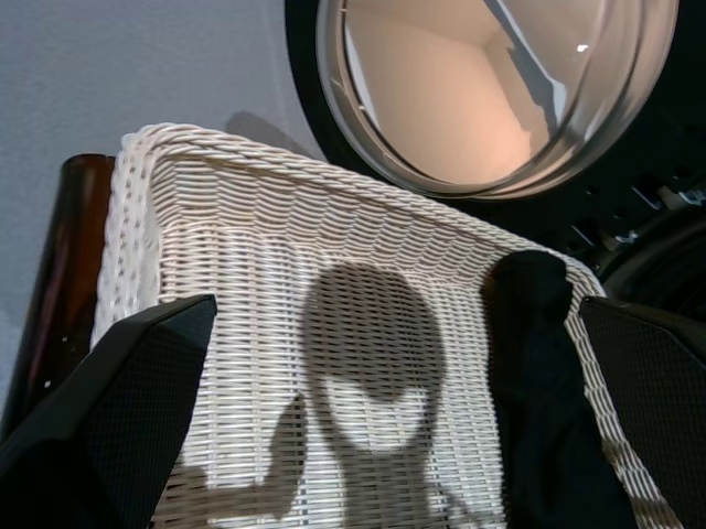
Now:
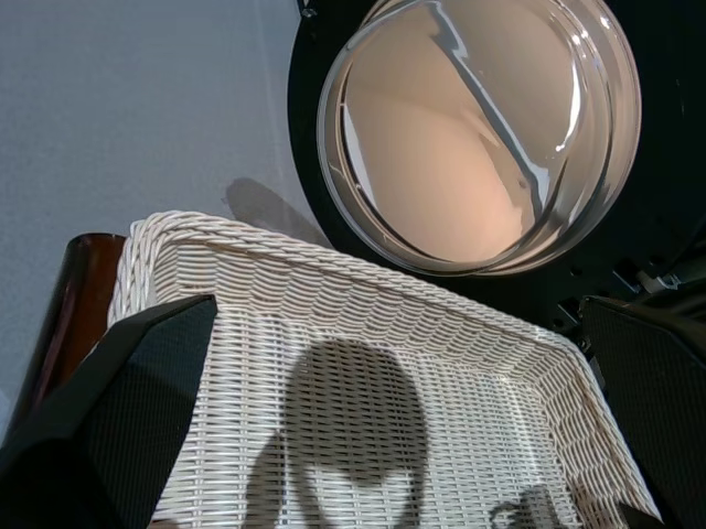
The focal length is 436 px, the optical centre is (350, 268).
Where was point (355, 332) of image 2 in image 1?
[364, 255]
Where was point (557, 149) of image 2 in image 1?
[579, 49]
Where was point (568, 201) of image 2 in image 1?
[586, 115]
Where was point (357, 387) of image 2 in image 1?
[368, 314]
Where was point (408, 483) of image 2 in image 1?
[420, 401]
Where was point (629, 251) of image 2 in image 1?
[651, 165]
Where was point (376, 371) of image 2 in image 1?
[387, 295]
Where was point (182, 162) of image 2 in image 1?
[178, 96]
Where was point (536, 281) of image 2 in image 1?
[550, 202]
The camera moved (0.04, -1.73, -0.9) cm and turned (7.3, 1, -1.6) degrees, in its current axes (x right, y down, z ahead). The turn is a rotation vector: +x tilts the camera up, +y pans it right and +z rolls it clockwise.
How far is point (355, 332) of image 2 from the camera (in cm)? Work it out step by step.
Match in image 1: (364, 255)
Lens distortion: small
Without the rotation = (364, 255) rotated by (-7.3, -1, 1.6) degrees = (356, 311)
Disparity in y = 311 − 332 = -21 px
Pixels from centre = 311 − 268 = 43 px
Depth = (focal length × move down − pixels from centre × move ahead) ÷ disparity = (436 × (-1.73) − 43 × (-0.9)) ÷ (-21) = (-754.28 − (-38.7)) ÷ (-21) = -715.58 ÷ (-21) = 34.1 cm
